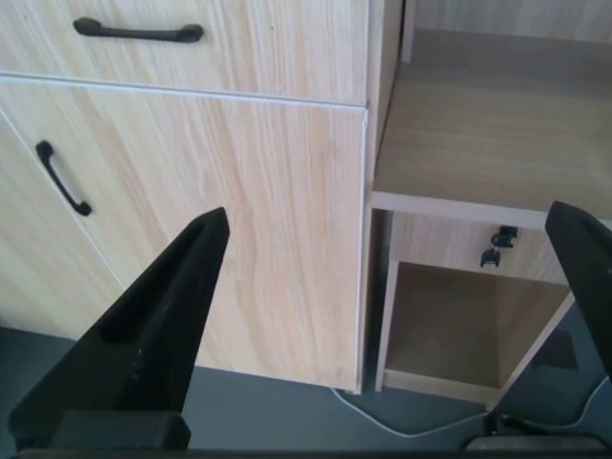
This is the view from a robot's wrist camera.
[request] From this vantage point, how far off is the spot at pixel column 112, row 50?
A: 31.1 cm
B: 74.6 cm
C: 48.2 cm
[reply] C
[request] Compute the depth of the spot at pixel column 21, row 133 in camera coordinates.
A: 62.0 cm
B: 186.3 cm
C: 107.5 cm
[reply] A
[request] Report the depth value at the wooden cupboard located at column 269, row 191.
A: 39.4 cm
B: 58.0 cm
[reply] B
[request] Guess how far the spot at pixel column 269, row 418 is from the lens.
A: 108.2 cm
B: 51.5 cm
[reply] A
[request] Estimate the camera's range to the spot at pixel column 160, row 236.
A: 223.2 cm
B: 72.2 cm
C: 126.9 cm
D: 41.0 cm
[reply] B
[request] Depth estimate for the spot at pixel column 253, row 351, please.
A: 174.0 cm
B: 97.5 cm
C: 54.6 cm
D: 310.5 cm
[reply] B
